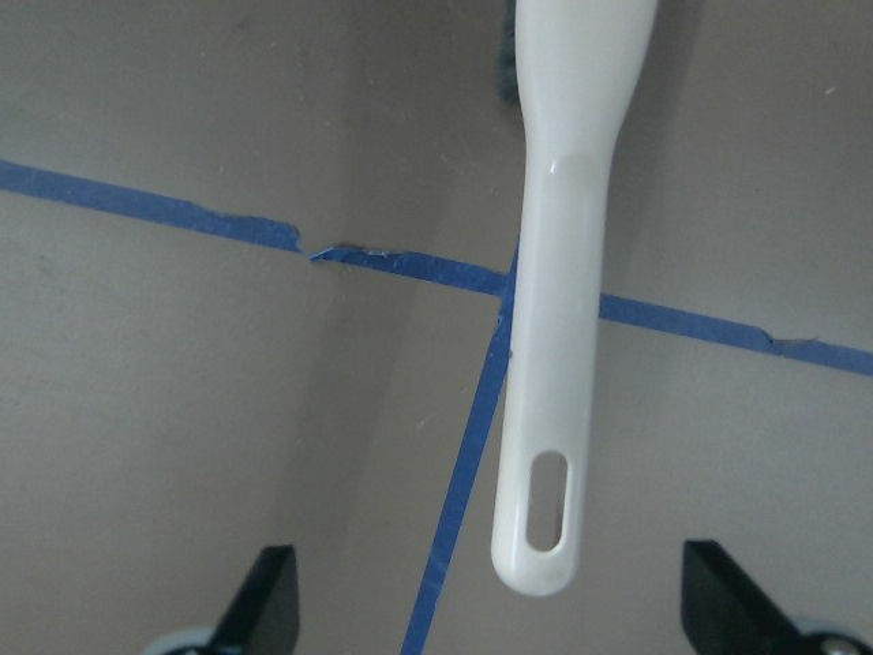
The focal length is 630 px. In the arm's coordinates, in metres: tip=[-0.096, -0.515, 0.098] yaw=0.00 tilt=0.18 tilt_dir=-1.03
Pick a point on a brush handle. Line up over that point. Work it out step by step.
Brush handle: pixel (580, 48)
Going straight down, the gripper lands at: (447, 410)
Error right in the image ≈ 0.032 m
Error up in the image ≈ 0.125 m
Image right, in the arm's axes = (cos(yaw), sin(yaw)) = (cos(0.00), sin(0.00)) = (1.000, 0.000)
Image up, in the arm's axes = (-sin(yaw), cos(yaw)) = (0.000, 1.000)
Move = error right × image right + error up × image up = 0.032 × (1.000, 0.000) + 0.125 × (0.000, 1.000) = (0.032, 0.125) m
New position = tip + move = (-0.096, -0.515) + (0.032, 0.125) = (-0.064, -0.390) m
Length of the move = √(0.032² + 0.125²) = 0.129 m
Lined up already (within 0.02 m)? 0.129 ≥ 0.02, so no
